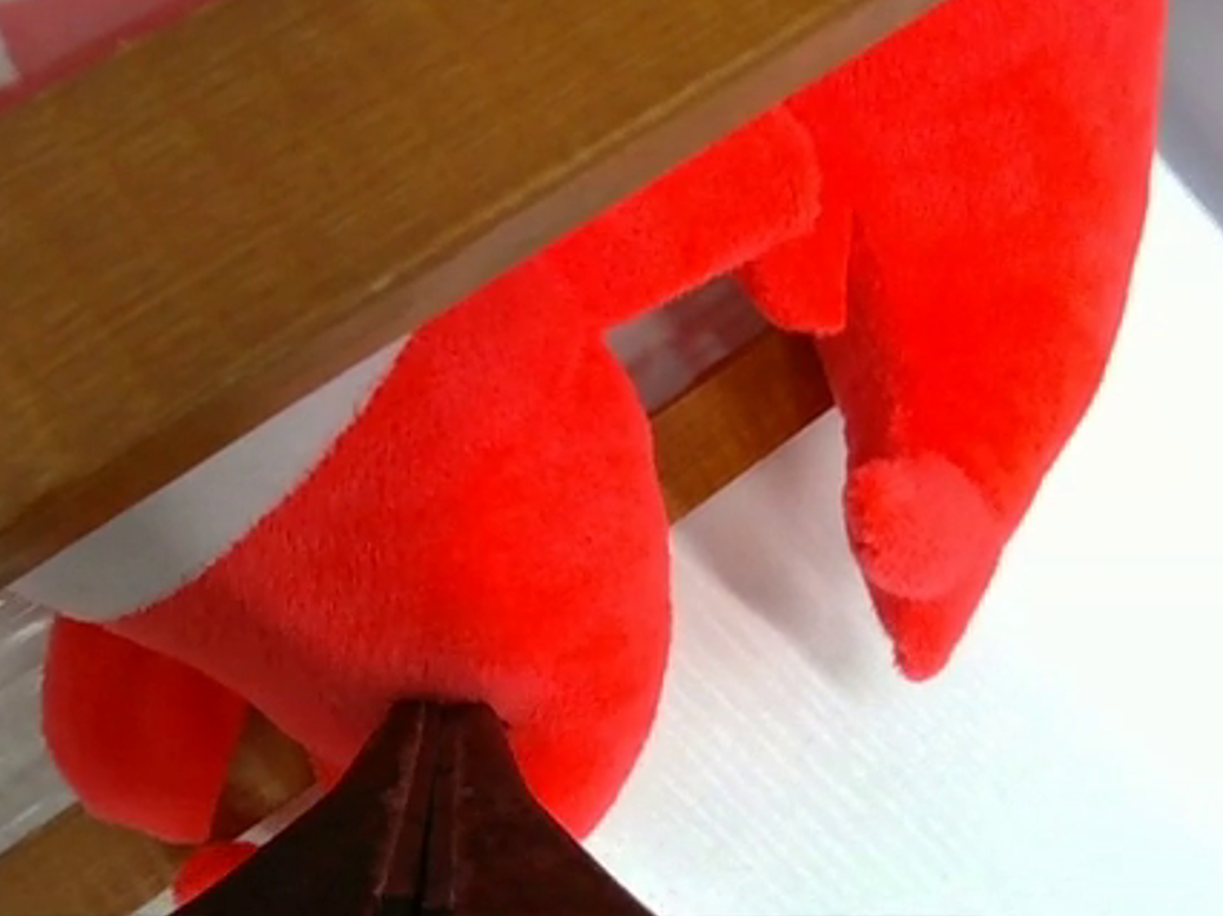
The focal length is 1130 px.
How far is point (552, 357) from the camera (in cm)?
12.6
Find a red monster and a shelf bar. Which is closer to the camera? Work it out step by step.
Red monster: at (480, 521), depth ≈ 12.7 cm
Shelf bar: at (136, 291), depth ≈ 5.9 cm
Depths: 5.9 < 12.7
Closer to the camera: shelf bar
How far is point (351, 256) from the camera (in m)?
0.06
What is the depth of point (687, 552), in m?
0.24
